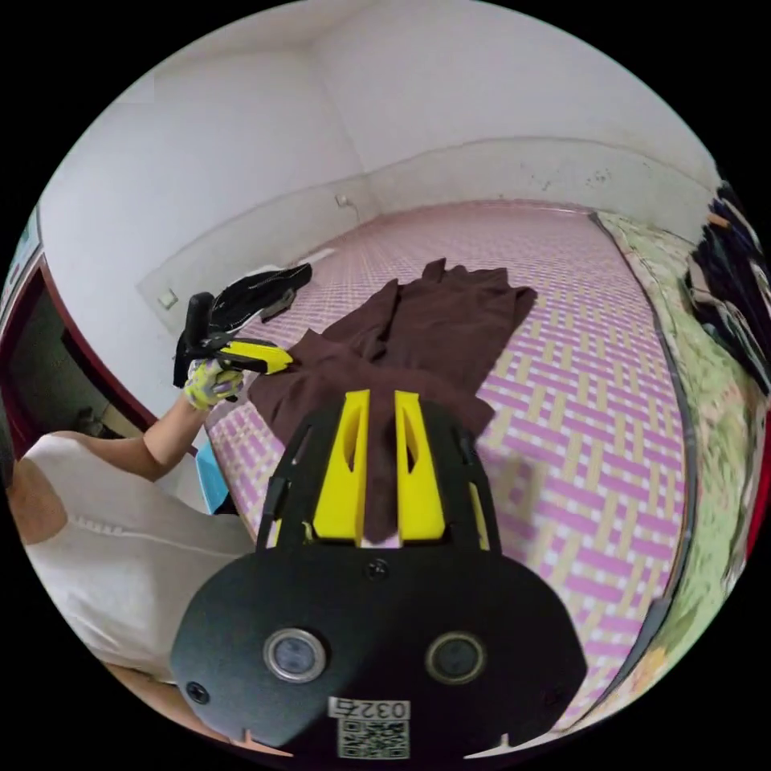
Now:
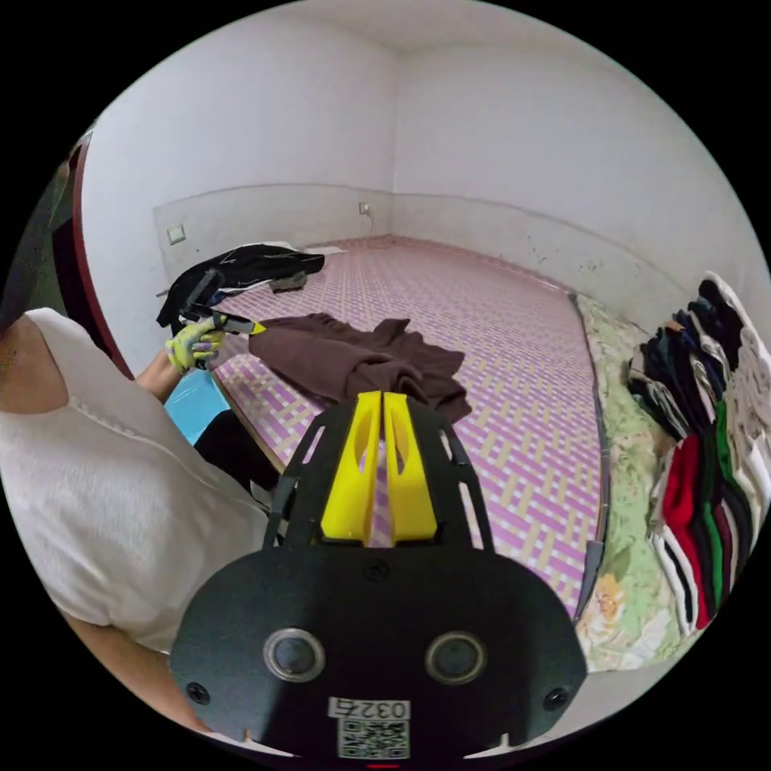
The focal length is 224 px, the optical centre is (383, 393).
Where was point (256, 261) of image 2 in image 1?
[243, 296]
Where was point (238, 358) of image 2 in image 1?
[225, 412]
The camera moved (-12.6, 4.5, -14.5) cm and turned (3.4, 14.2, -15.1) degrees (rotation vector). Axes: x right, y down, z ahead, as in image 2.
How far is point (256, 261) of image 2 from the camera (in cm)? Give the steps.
Same point in image 1: (243, 296)
Lens distortion: too large to triangulate
Depth ≈ 99.2 cm
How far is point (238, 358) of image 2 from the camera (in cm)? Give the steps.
Same point in image 1: (225, 412)
Lens distortion: too large to triangulate
Depth ≈ 52.0 cm
